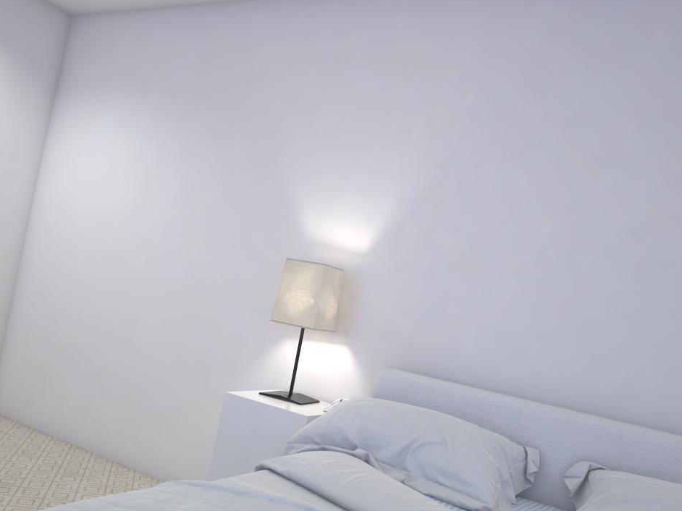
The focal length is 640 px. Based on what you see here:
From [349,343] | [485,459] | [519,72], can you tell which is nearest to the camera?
[485,459]

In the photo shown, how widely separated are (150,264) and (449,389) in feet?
6.03

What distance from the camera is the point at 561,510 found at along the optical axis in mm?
2054

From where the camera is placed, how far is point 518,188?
2541 millimetres

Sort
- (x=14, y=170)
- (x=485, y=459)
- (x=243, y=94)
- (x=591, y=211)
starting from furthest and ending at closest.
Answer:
(x=14, y=170), (x=243, y=94), (x=591, y=211), (x=485, y=459)

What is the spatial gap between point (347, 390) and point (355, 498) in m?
1.14

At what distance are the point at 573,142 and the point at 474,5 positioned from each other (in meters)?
0.76

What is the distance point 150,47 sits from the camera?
12.1 feet

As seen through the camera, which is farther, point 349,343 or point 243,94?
point 243,94

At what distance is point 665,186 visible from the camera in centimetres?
228

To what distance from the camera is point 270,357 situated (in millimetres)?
2973

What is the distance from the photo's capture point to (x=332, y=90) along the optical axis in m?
3.05

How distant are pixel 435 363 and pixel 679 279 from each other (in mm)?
942

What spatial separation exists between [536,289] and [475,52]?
3.40 feet

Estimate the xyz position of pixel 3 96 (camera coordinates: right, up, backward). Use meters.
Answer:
(-1.96, 0.92, -3.78)

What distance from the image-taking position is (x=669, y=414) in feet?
7.08

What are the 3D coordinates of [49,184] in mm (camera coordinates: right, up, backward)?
(-1779, 430, -3948)

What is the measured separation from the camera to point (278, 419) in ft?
7.92

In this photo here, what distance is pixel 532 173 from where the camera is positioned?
2.52 metres

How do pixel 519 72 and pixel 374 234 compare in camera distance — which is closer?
pixel 519 72

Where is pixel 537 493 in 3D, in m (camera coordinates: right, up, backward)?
(0.67, -0.81, -2.16)

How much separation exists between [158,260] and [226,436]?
1244 mm

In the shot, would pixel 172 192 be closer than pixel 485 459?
No
